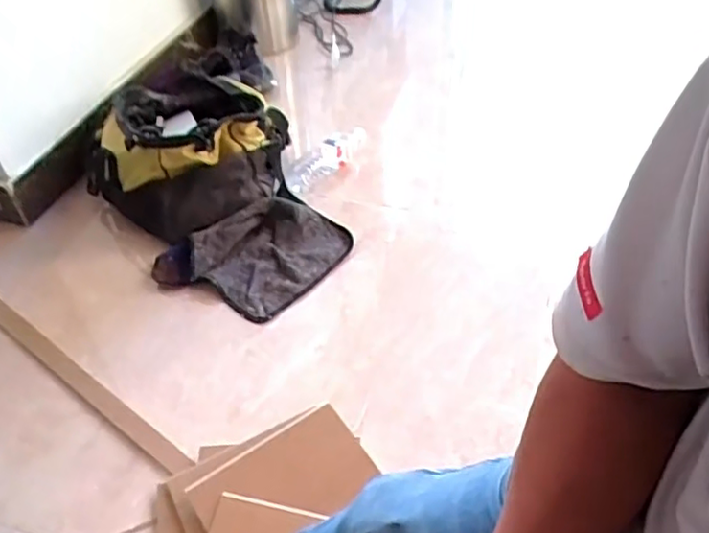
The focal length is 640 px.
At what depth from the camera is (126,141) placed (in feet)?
3.578

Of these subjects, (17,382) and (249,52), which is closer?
(17,382)

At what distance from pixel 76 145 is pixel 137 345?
53.2 centimetres

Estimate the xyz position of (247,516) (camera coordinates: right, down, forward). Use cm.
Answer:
(-13.6, 31.7, 81.1)

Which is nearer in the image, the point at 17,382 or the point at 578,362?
the point at 578,362

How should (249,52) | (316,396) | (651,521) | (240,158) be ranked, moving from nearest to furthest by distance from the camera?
1. (651,521)
2. (316,396)
3. (240,158)
4. (249,52)

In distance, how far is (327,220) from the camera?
119.0 cm

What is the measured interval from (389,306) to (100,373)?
48.8cm

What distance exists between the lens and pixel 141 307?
111.8 cm

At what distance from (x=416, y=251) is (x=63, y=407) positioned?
605 mm

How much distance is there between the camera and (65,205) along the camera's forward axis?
4.389 ft

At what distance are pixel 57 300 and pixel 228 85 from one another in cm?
53.3

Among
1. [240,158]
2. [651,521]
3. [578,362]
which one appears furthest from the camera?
[240,158]

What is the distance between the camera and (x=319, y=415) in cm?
88.6

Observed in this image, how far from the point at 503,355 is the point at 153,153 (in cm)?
69.8

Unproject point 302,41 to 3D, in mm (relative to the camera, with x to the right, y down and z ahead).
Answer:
(-133, -571, 1624)

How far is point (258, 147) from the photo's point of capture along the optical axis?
4.001 ft

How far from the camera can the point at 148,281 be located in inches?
46.55

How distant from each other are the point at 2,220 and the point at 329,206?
640mm

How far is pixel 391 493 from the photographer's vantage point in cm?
60.2

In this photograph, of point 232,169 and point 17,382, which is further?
point 232,169

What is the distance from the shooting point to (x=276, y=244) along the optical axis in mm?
1168

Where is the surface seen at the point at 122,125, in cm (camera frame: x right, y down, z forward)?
(-42.3, -25.7, 116.1)
